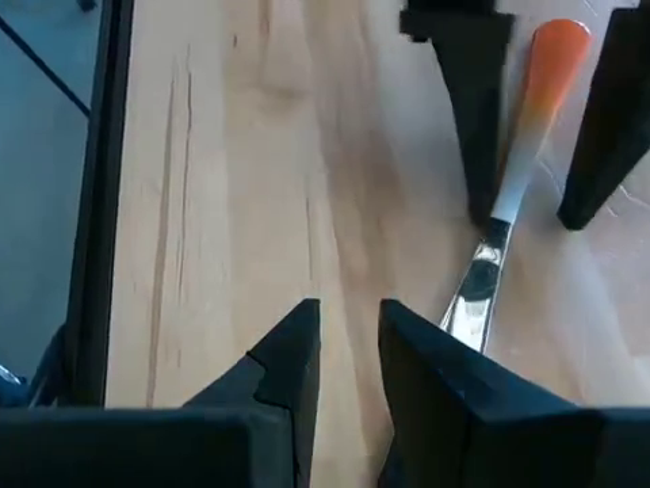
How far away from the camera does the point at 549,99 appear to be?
0.180m

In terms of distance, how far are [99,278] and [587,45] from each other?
22.8 centimetres

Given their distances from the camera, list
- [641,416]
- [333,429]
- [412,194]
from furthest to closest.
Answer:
1. [412,194]
2. [333,429]
3. [641,416]

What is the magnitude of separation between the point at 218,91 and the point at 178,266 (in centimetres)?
9.0

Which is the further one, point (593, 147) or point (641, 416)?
point (593, 147)

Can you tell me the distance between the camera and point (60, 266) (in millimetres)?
227

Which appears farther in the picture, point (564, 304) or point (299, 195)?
point (299, 195)

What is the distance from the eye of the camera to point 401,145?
18.6 centimetres

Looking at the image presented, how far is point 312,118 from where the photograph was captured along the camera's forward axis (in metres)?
0.198

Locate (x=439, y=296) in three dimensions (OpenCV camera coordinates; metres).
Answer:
(0.041, 0.019, 0.160)

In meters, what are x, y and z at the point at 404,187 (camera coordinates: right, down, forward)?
(0.032, -0.023, 0.178)

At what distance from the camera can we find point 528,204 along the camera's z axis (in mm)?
168

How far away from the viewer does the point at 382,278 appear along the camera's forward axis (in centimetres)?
16.6

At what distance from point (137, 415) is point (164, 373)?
14.2 cm

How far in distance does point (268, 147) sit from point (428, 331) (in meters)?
0.133

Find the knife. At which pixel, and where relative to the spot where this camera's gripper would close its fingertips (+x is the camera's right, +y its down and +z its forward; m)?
(509, 178), offset (0.063, -0.044, 0.061)

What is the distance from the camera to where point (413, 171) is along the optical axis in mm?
180

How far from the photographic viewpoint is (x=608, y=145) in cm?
14.4
